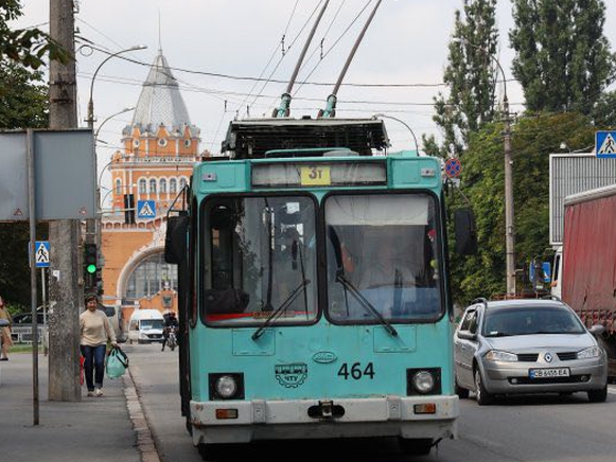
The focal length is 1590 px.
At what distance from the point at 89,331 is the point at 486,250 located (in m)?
51.1

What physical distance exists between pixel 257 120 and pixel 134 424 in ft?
16.7

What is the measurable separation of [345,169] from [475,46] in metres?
67.1

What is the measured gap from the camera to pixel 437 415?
13548 mm

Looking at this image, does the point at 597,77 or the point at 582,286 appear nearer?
the point at 582,286

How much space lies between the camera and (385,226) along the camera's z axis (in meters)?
13.8

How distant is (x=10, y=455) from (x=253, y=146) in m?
4.05

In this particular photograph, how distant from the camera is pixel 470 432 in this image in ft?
57.5

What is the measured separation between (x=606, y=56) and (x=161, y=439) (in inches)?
2439

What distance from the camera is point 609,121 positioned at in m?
77.7

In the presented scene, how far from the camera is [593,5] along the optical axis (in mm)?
75761

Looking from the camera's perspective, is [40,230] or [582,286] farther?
[40,230]

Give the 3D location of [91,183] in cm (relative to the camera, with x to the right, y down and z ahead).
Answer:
(-243, -53, 1777)

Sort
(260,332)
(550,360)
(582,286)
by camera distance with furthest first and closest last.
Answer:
(582,286)
(550,360)
(260,332)

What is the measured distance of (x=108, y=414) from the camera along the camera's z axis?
21642mm

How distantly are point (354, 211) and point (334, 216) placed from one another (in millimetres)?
183

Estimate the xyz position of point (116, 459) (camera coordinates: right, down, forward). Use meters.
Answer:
(-1.80, 2.14, 14.85)

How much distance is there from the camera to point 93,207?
1755cm

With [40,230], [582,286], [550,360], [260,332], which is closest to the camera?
[260,332]

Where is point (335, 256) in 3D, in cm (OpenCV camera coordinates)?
(24, 22, 1369)

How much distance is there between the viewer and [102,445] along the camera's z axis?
54.0ft

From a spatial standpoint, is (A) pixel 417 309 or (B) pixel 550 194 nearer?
(A) pixel 417 309

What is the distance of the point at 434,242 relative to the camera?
45.0 ft
